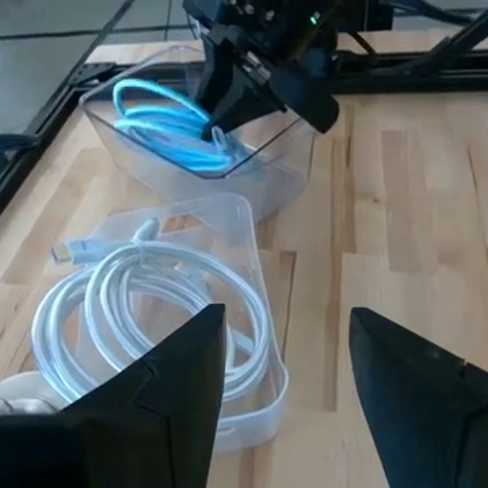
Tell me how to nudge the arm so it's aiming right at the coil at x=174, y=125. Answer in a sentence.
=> The horizontal and vertical correction to target the coil at x=174, y=125 is 79 mm to the left and 25 mm up.
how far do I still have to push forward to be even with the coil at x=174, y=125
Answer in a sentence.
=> In the pointing direction, the distance still to close between the jaws and the coil at x=174, y=125 is 318 mm.
